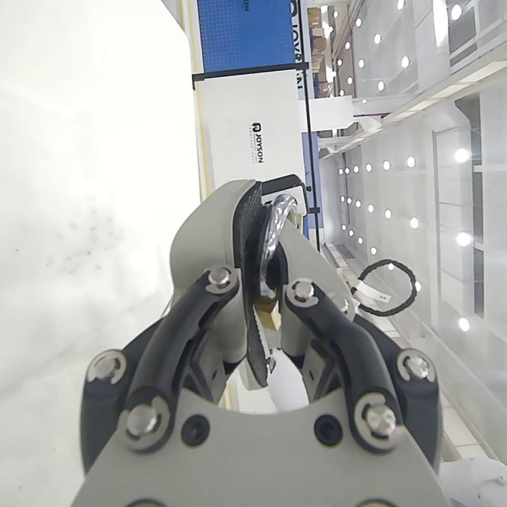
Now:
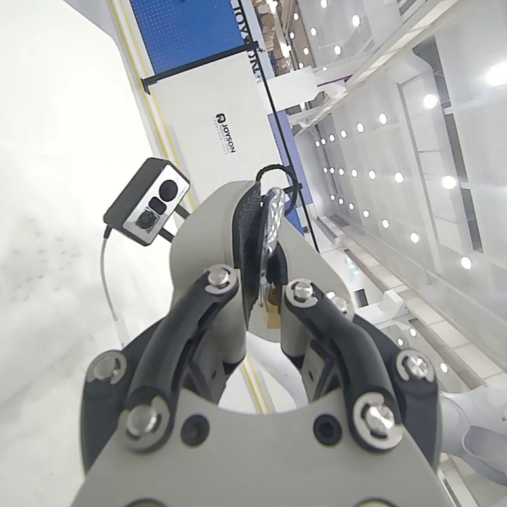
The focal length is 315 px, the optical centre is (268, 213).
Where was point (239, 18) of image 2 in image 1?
[295, 35]
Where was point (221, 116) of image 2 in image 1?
[257, 125]
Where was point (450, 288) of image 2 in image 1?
[443, 345]
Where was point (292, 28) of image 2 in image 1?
[341, 56]
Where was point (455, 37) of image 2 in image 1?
[500, 99]
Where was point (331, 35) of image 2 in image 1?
[378, 70]
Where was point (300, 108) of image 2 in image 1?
[331, 133]
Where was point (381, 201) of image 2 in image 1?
[391, 242]
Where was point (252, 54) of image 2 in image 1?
[300, 73]
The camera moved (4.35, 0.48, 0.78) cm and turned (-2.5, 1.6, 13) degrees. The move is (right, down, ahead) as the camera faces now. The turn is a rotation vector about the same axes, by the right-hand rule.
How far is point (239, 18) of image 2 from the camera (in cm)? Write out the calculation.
Same point in image 1: (295, 35)
Lens distortion: too large to triangulate
Depth ≈ 275.1 cm
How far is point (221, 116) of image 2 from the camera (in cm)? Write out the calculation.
Same point in image 1: (257, 125)
Lens distortion: small
With the camera's turn undone = (257, 125) rotated by (2.5, -1.6, -13) degrees = (227, 116)
Parallax in x = 227 - 221 = 6 px, too small to triangulate
Depth ≈ 285.9 cm
